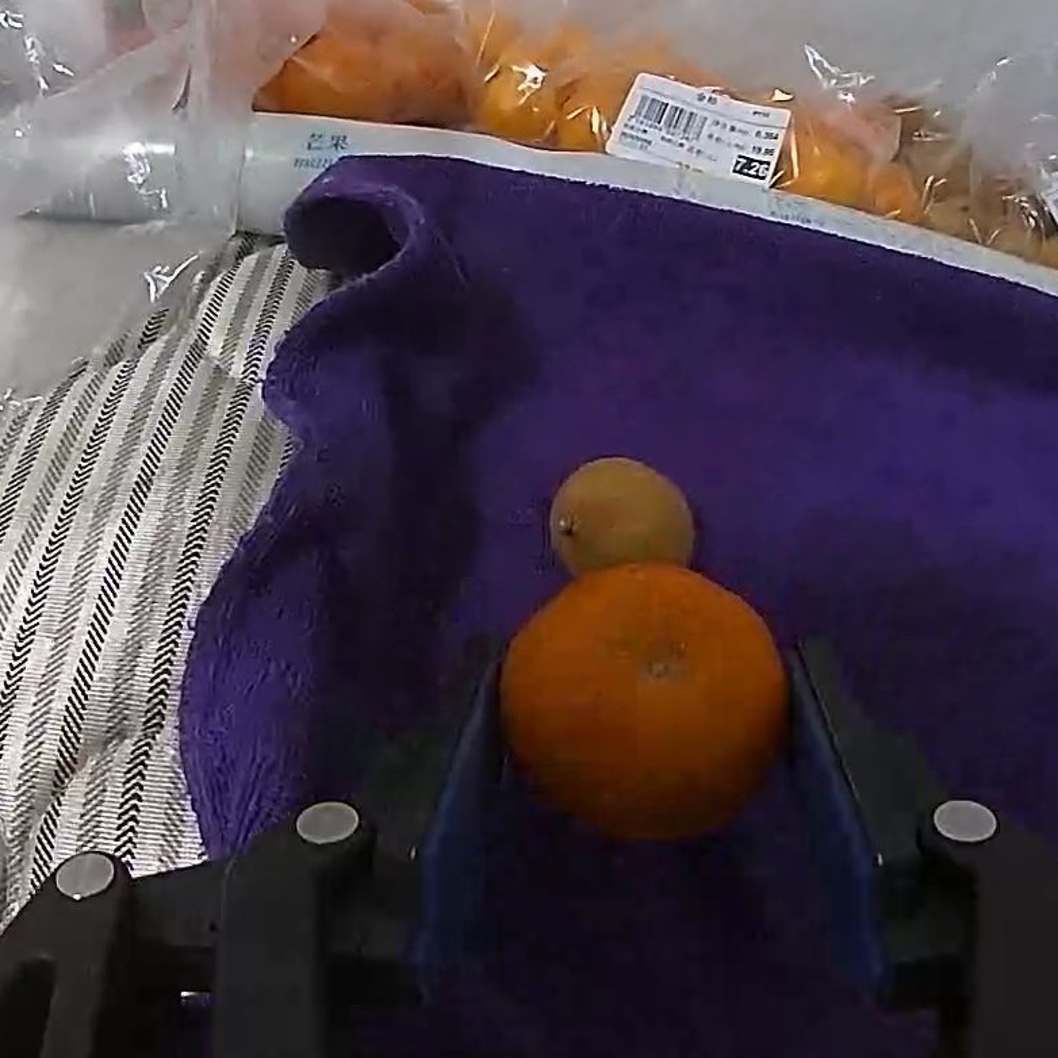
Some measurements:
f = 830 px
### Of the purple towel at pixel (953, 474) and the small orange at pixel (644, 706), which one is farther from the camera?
purple towel

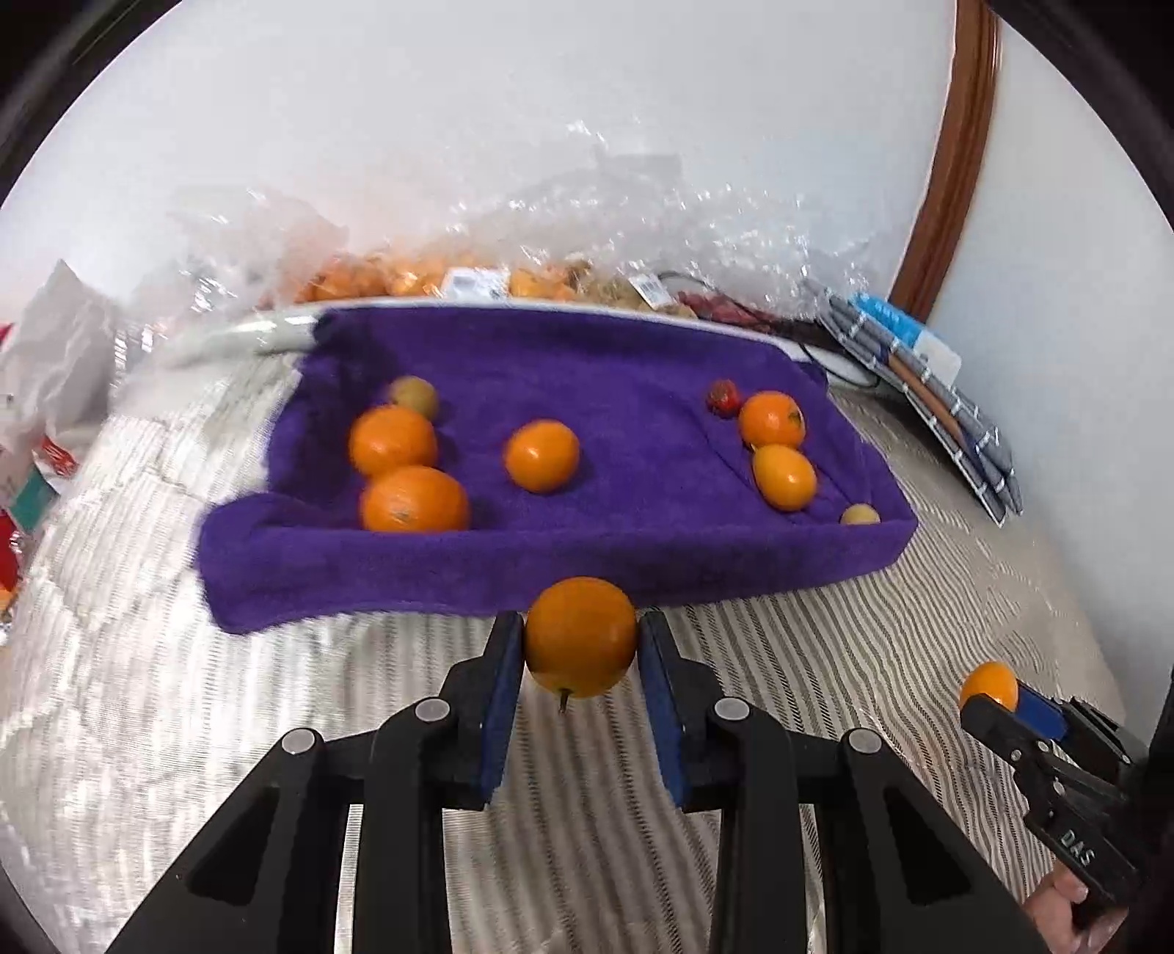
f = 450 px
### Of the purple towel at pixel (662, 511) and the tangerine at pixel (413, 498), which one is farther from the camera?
purple towel

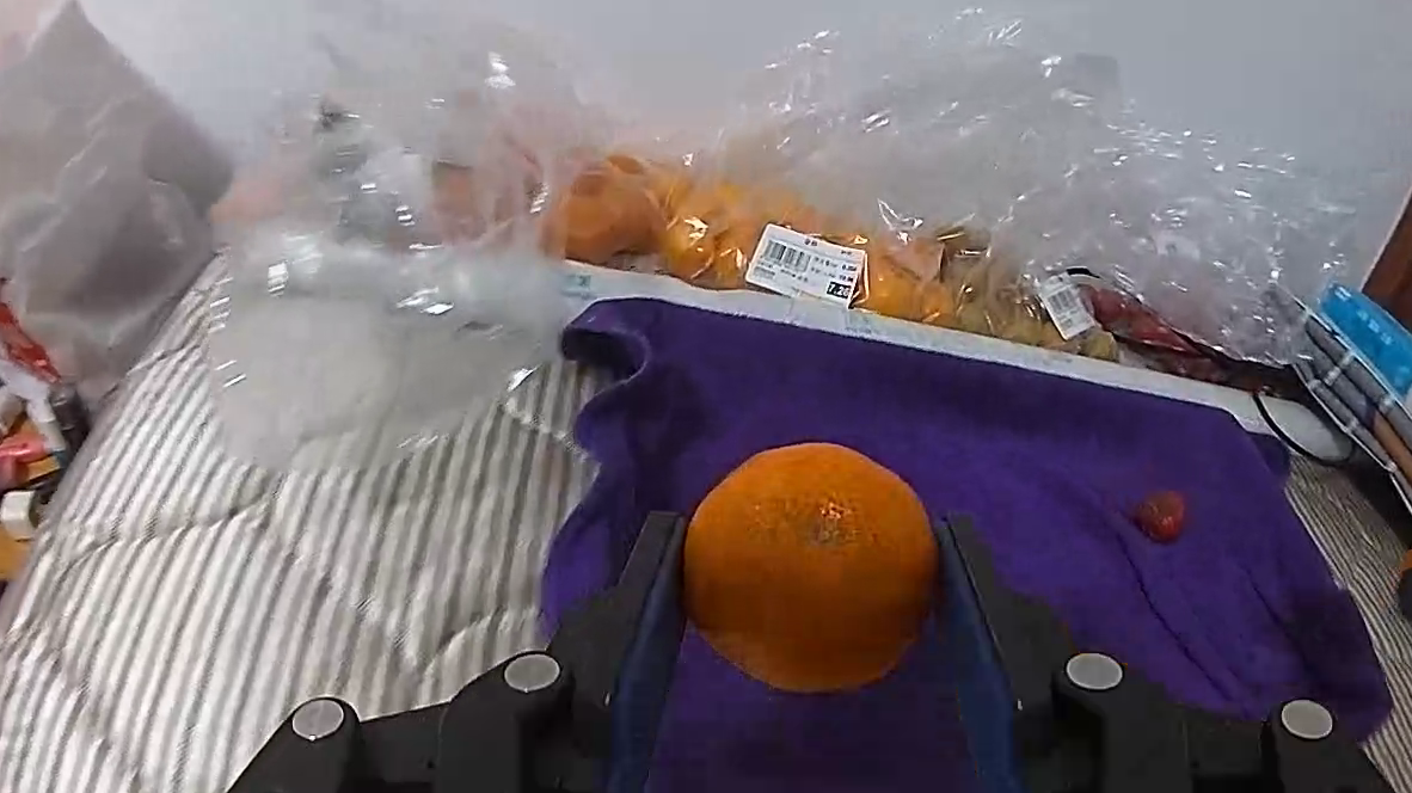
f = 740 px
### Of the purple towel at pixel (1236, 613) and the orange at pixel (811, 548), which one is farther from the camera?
purple towel

